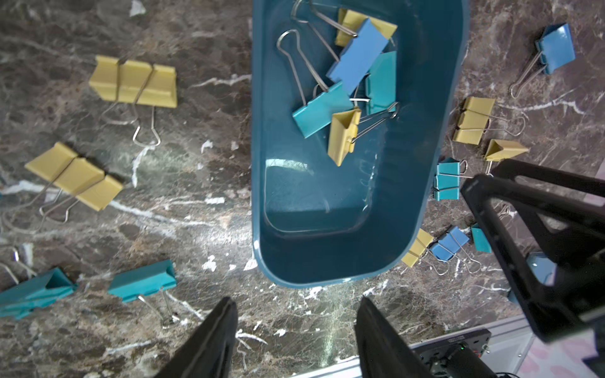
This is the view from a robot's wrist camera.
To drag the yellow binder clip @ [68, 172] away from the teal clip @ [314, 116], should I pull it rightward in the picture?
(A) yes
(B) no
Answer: B
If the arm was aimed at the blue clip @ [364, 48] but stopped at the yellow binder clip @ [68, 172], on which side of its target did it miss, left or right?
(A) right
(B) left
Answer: B
